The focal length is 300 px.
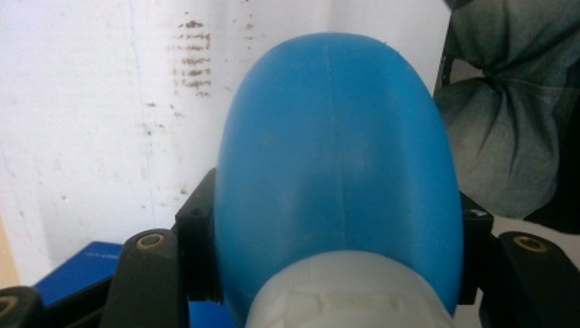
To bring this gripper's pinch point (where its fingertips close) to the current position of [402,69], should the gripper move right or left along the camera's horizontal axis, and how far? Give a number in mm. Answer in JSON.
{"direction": "right", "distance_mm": 20}

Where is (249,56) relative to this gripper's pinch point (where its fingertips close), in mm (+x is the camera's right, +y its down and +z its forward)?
(-50, -114, 178)

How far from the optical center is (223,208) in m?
0.073

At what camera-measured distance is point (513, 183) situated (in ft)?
1.327

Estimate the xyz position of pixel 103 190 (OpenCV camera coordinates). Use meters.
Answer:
(-0.225, 0.031, 0.354)

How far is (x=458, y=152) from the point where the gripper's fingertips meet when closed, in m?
0.378

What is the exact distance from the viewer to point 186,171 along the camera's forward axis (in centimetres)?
33.7

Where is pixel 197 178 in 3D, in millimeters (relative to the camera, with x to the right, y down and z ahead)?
(-106, 16, 339)

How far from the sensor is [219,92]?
0.305m

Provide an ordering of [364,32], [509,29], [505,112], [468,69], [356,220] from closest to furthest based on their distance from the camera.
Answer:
1. [356,220]
2. [364,32]
3. [509,29]
4. [505,112]
5. [468,69]

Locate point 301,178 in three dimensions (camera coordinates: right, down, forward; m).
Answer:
(0.003, 0.003, 0.068)

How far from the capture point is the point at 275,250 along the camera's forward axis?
0.216 ft

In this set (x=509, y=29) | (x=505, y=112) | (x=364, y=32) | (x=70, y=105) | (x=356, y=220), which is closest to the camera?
(x=356, y=220)

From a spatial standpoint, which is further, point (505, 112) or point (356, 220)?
point (505, 112)

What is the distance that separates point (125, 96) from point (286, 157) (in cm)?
30.9

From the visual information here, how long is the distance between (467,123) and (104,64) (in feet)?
1.501

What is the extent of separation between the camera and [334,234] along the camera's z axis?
6.5 centimetres

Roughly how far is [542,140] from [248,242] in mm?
459

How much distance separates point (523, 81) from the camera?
1.276 feet

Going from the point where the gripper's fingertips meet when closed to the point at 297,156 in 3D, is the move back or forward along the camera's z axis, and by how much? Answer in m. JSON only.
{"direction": "back", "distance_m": 0.044}

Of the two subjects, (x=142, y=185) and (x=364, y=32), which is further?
(x=142, y=185)

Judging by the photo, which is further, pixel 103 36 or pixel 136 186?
pixel 136 186

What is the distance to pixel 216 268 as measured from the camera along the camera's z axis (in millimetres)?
76

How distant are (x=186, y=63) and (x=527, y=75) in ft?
1.386

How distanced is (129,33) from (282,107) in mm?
295

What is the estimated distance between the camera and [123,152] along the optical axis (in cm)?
33.6

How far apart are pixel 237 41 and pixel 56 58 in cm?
19.2
